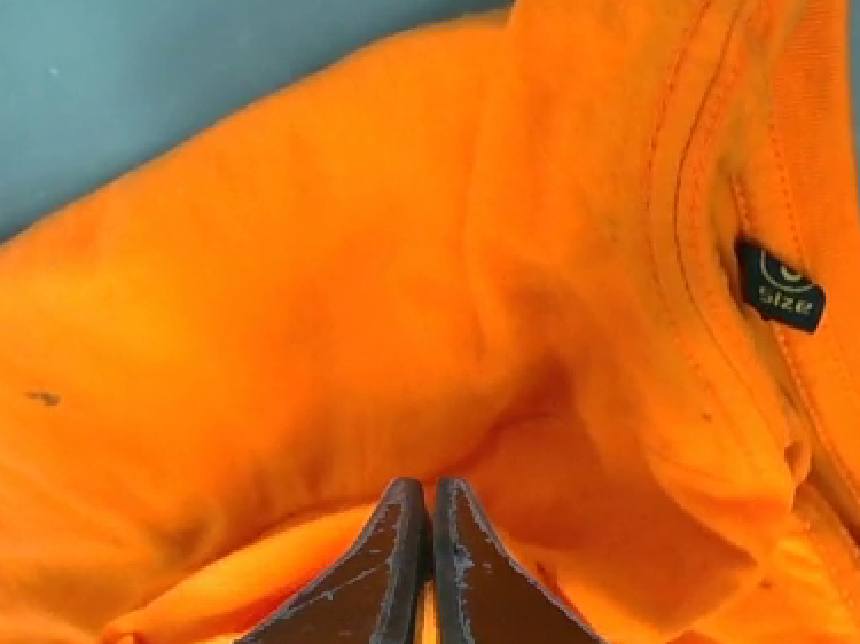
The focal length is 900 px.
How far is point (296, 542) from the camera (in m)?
0.217
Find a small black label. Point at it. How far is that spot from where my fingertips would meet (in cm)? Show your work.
Where the fingertips would meet: at (431, 496), depth ≈ 14.9 cm
Small black label: at (771, 285), depth ≈ 17.3 cm
Ahead = object depth − fingertip depth = 17.3 − 14.9 = 2.4 cm
Right of the fingertips ≈ 6.5 cm
Down from the fingertips ≈ -3.7 cm
Total distance = √(ahead² + right² + down²) = √(2.4² + 6.5² + (-3.7)²) = 7.9 cm
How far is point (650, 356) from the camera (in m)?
0.157
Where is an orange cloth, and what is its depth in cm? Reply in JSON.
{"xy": [90, 441], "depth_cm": 25.0}
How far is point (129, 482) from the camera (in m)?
0.258
